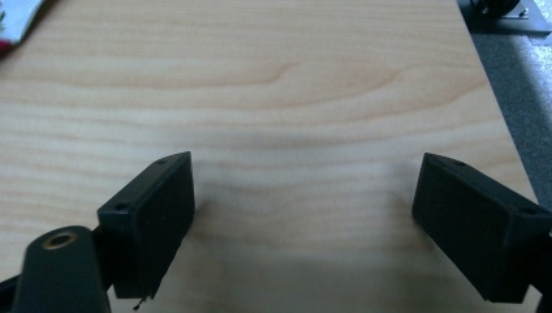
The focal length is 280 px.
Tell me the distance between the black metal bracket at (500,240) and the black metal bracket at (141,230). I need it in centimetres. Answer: Around 9.3 cm.
